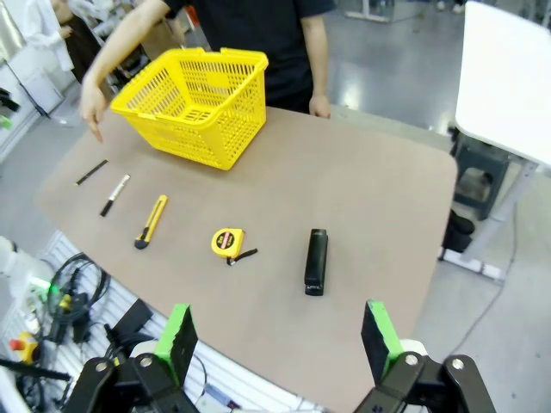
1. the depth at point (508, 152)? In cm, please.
118.9 centimeters
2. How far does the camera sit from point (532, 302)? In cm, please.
118.1 centimeters
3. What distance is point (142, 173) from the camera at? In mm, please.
799 millimeters
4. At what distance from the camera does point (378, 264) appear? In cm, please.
55.0 centimeters
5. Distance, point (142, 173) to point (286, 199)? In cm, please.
41.7 centimeters
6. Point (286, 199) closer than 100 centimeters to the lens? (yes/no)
yes
